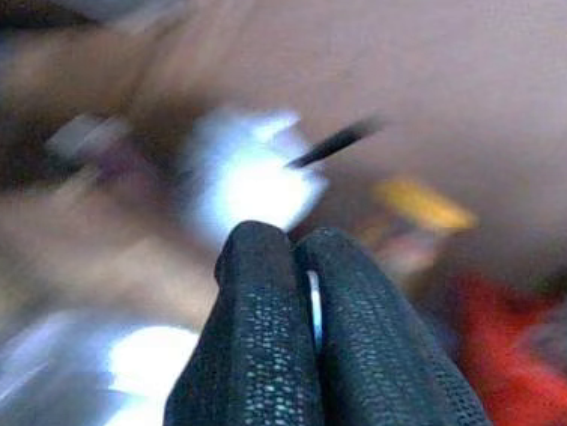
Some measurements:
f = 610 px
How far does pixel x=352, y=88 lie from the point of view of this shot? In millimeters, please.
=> 561
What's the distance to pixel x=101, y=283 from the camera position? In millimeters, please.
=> 305
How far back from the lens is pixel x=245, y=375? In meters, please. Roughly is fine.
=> 0.06
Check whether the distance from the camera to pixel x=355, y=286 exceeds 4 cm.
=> Yes.
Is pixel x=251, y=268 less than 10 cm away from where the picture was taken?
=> Yes.
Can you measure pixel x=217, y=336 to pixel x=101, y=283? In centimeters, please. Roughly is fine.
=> 25
